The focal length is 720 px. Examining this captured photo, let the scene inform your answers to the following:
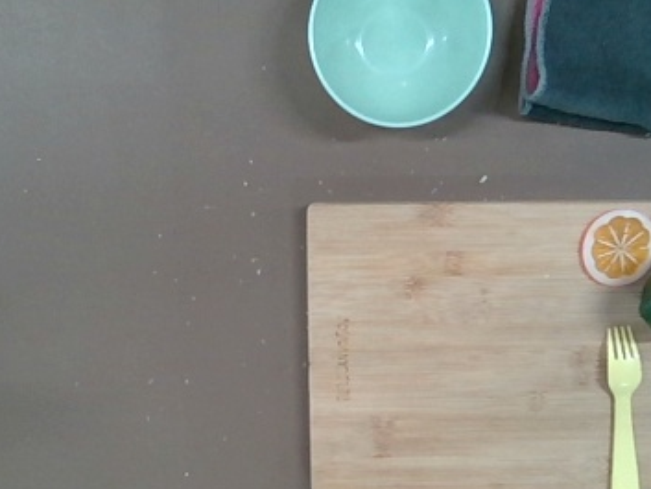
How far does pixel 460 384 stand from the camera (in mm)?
557

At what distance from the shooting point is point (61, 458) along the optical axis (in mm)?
584

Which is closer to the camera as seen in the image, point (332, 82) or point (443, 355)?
point (332, 82)

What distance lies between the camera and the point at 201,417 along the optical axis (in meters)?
0.58

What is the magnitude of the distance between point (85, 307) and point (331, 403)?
0.21 m

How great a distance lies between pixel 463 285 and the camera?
0.54 meters

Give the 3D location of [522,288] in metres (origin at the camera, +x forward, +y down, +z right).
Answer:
(0.543, 0.034, 0.150)

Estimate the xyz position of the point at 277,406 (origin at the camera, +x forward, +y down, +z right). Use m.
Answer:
(0.575, 0.133, -0.039)

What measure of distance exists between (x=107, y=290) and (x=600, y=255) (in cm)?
37.9

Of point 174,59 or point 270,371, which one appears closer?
point 174,59

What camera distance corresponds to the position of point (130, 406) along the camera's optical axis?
576 mm

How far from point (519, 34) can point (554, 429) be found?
304mm

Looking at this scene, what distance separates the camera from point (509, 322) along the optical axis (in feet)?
1.79

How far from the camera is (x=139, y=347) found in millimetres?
568

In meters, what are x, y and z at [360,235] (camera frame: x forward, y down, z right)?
(0.539, -0.006, 0.026)

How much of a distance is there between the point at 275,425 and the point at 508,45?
0.34m

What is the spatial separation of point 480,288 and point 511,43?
7.11 inches

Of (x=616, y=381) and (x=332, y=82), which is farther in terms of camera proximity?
(x=616, y=381)

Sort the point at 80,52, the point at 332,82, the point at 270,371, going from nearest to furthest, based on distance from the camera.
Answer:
the point at 332,82 → the point at 80,52 → the point at 270,371

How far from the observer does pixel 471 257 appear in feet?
1.77

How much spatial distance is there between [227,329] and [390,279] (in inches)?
5.30

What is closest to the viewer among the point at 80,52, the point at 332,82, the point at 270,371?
the point at 332,82

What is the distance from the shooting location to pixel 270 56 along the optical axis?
53.1cm
